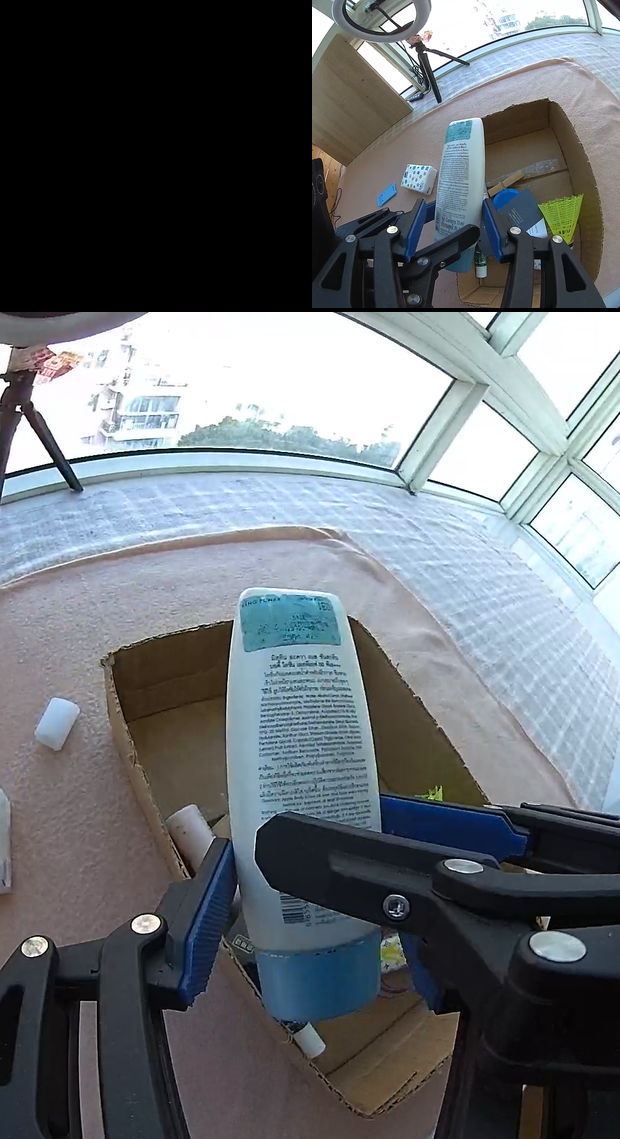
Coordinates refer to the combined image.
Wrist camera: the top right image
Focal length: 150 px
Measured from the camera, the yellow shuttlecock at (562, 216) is 126mm away.
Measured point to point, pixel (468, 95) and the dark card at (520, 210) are 296mm apart.
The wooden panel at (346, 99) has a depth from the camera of 357mm.
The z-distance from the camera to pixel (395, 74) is 460mm.
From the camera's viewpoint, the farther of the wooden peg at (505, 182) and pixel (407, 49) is pixel (407, 49).
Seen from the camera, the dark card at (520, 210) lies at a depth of 170mm.
